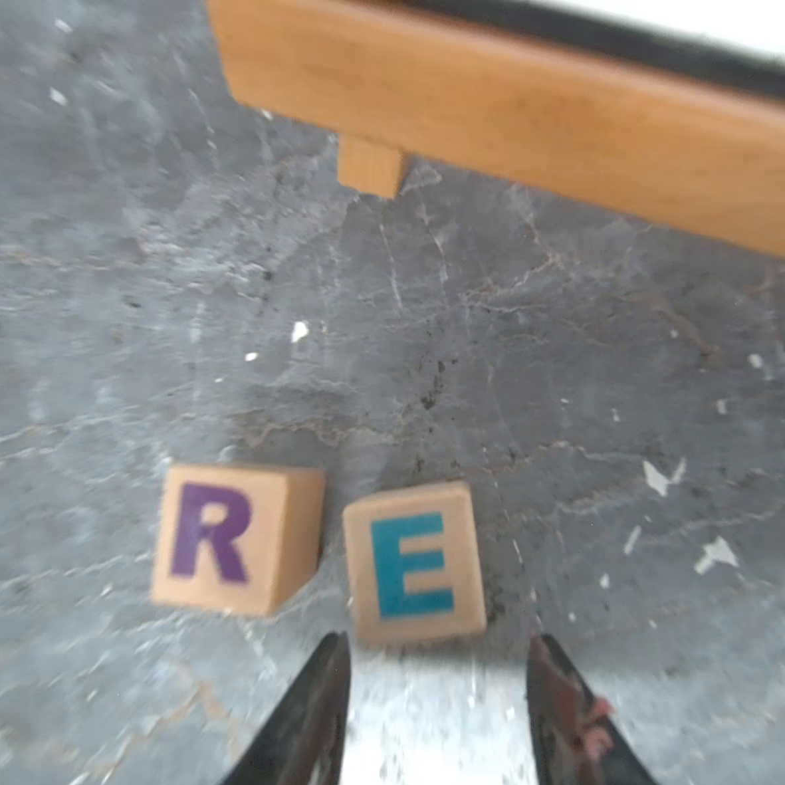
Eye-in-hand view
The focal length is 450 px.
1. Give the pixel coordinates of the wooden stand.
(587, 124)
